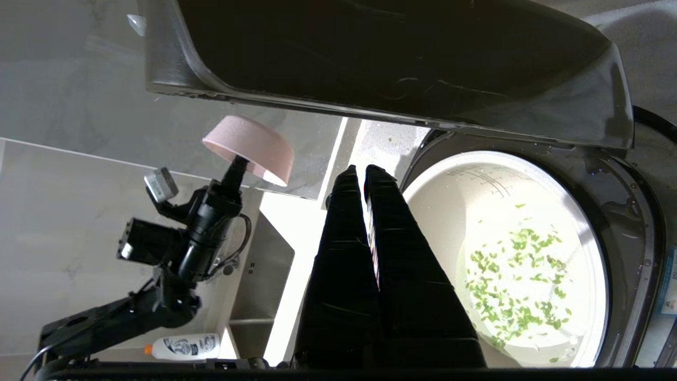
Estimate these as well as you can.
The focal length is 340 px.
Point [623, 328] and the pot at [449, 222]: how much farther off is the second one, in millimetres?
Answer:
217
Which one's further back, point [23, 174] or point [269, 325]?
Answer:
point [269, 325]
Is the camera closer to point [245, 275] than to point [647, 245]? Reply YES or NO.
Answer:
NO
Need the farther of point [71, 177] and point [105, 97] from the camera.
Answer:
point [71, 177]
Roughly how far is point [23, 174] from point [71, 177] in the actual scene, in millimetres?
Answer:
120
